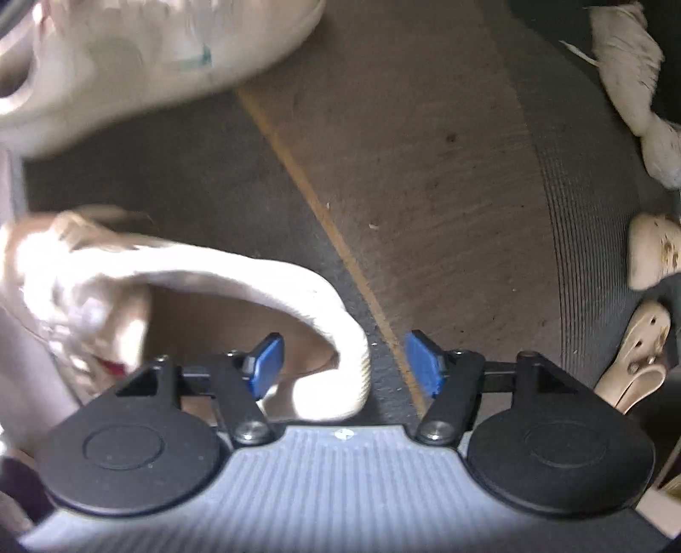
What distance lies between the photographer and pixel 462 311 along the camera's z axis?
250 mm

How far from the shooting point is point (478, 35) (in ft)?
0.741

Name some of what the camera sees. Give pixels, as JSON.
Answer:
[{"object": "white sneaker", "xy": [213, 272]}]

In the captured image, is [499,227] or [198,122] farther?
[499,227]

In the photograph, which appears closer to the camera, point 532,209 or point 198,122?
point 198,122

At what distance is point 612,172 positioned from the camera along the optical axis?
300 millimetres

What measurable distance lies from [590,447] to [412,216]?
20.0cm

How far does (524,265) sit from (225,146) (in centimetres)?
26.6

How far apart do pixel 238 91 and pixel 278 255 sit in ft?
0.384

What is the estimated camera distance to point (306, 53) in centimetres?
19.2

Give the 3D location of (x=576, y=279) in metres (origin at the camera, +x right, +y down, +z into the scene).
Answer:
(0.254, 0.010, 0.291)

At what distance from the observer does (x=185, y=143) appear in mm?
178

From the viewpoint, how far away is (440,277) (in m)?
0.241

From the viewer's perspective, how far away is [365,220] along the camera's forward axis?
21.9 cm

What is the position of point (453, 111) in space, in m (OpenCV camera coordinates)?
(0.085, -0.129, 0.228)

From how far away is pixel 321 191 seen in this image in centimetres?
20.9

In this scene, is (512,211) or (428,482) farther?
(512,211)

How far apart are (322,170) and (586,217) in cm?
30.1
